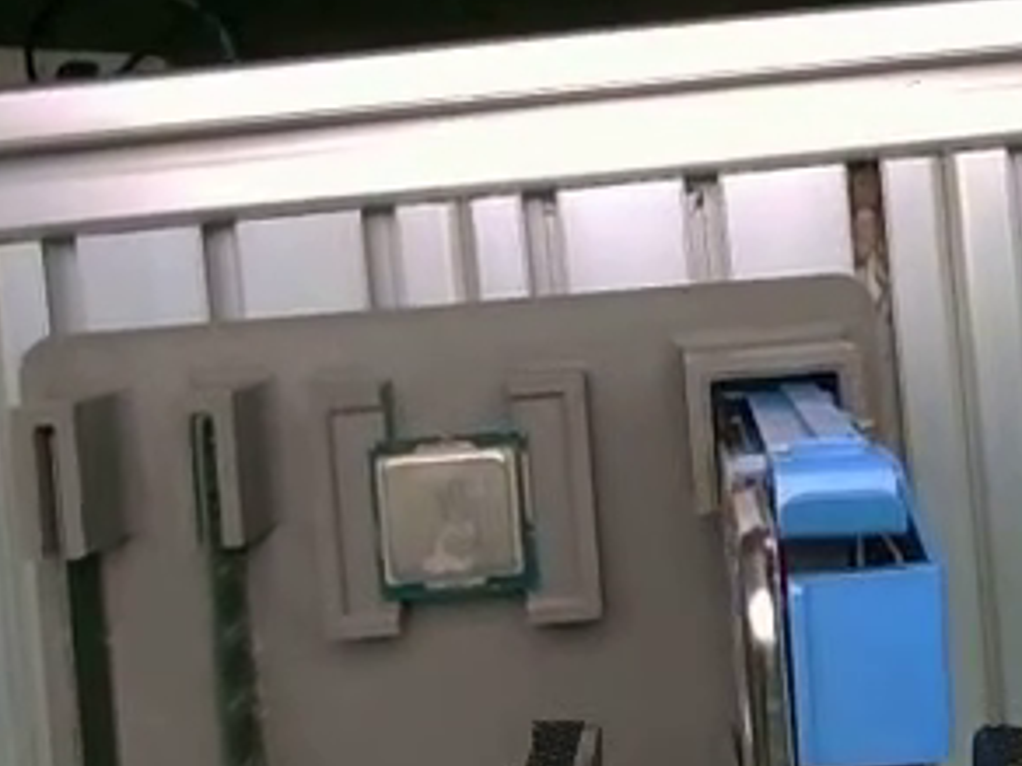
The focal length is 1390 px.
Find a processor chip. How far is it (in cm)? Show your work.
Position in the image: (453, 494)
Edges: (445, 441), (459, 595)
Span in the image = sqrt((459 - 445)^2 + (595 - 441)^2) = 155 px
True span ≈ 3.6 cm
Distance = focal length * true span / span in the image = 1390 * 3.6 / 155 = 32.3 cm
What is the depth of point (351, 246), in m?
0.340
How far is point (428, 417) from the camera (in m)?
0.329
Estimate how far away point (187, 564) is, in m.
0.332
